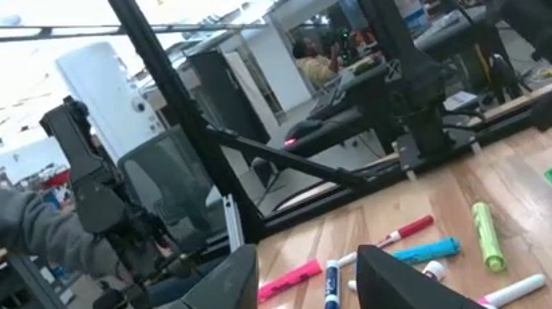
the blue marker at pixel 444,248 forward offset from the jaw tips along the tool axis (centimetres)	31
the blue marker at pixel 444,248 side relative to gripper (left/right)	right
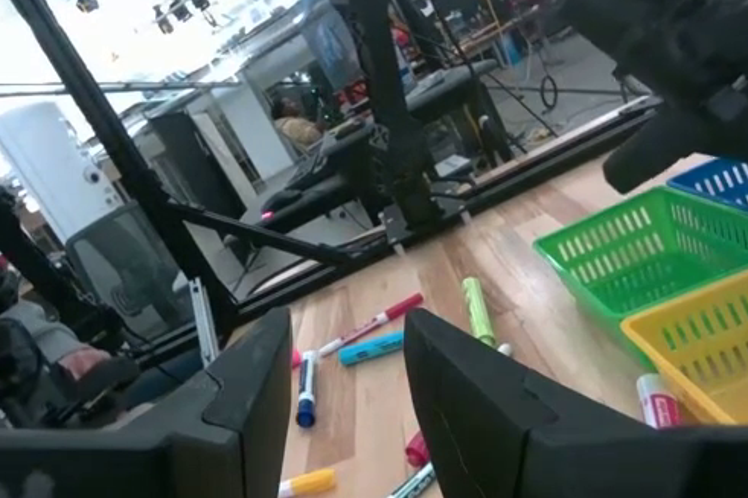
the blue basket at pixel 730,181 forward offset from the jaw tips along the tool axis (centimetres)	29
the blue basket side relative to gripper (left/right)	right
